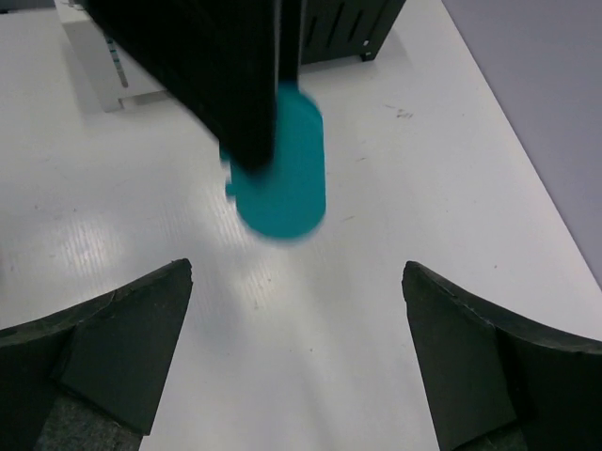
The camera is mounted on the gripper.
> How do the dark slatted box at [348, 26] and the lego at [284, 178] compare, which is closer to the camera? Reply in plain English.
It's the lego.
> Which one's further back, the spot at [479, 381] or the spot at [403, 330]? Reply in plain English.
The spot at [403, 330] is farther.
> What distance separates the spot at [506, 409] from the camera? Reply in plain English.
Around 3 inches.
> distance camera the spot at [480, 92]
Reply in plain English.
The camera is 23 inches from the spot at [480, 92].
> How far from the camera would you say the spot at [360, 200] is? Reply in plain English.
The spot at [360, 200] sits about 19 inches away.
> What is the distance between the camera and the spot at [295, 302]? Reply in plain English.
That's 16 inches.
